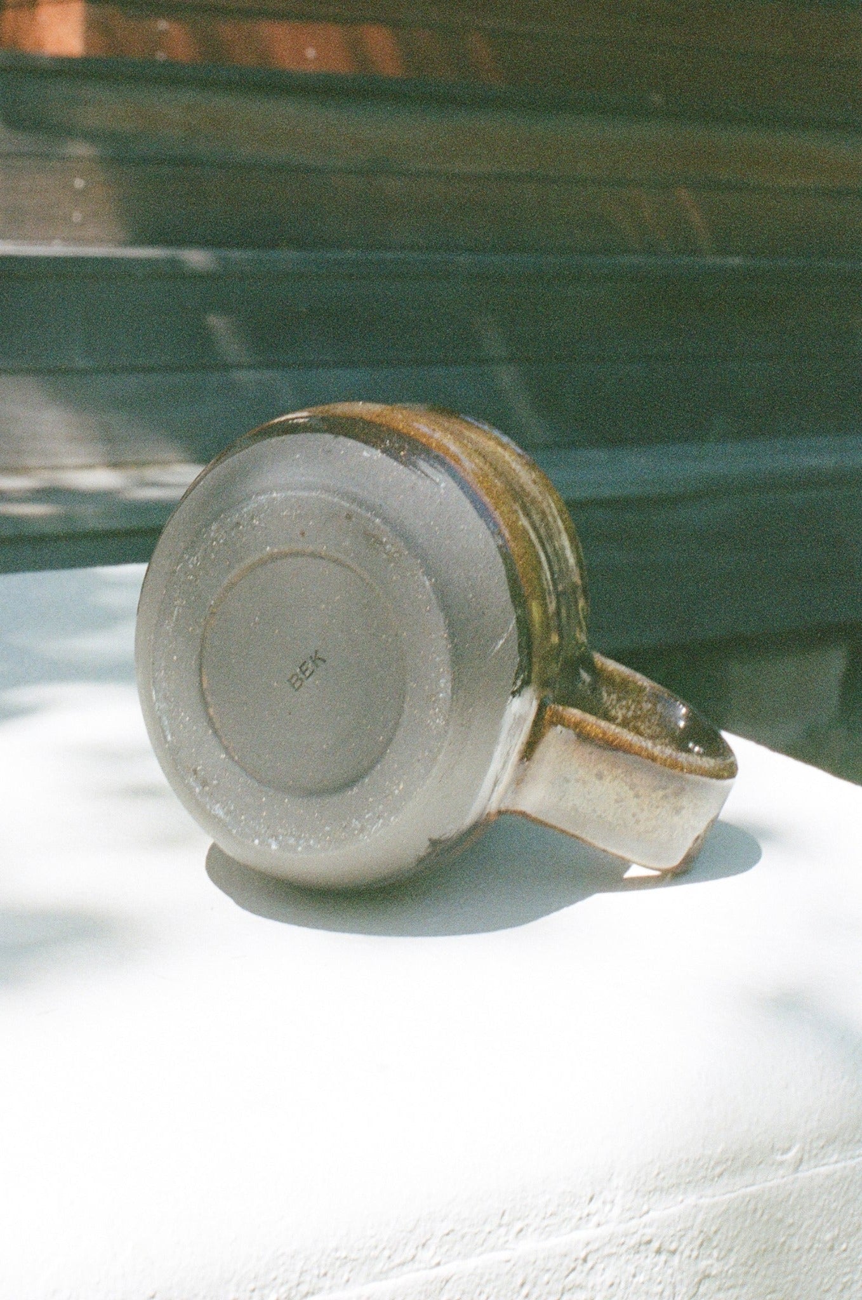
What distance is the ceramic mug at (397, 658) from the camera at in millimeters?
418 millimetres
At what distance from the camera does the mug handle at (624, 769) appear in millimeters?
438 millimetres
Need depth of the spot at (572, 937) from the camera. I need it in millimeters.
440 millimetres
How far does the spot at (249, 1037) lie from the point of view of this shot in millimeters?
397 millimetres
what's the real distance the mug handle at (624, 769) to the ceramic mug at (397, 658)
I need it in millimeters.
55 millimetres
